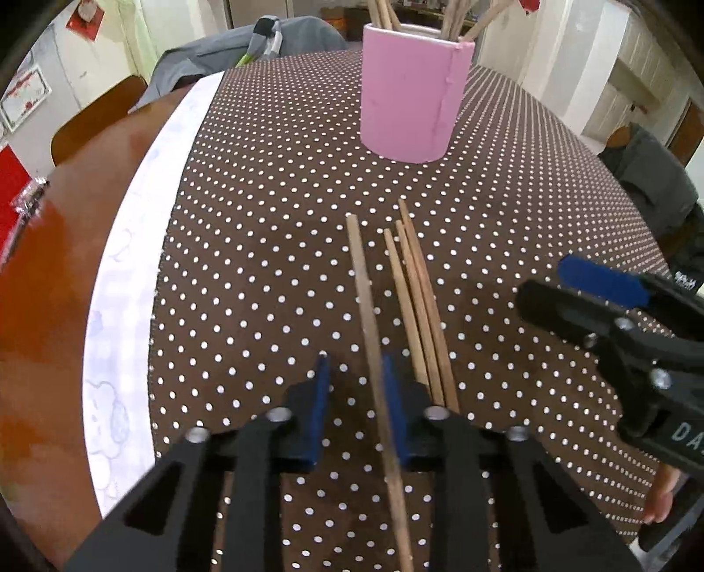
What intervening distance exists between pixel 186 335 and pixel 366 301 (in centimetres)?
10.9

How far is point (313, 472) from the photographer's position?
0.358ft

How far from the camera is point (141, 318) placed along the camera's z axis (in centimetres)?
14.0

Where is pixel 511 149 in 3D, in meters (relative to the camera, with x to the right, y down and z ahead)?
(0.174, -0.159, 0.229)

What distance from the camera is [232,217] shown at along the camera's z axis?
174mm

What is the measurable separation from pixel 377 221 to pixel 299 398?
4.90 inches

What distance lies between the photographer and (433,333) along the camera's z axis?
5.53 inches

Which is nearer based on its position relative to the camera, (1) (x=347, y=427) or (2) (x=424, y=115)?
(1) (x=347, y=427)

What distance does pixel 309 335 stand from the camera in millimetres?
140

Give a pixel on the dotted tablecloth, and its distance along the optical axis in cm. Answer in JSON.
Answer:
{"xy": [264, 220], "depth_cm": 17.2}

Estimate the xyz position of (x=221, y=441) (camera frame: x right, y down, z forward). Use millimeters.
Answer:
(-41, 46, 67)

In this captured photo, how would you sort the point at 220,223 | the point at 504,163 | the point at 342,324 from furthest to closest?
1. the point at 504,163
2. the point at 220,223
3. the point at 342,324

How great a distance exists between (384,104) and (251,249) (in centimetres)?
14.4

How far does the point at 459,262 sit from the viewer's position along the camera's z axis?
16.1cm

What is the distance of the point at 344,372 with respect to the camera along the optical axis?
0.132 meters

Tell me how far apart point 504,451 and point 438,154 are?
219 millimetres

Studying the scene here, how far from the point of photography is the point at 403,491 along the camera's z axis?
0.344 ft

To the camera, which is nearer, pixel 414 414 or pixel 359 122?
pixel 414 414
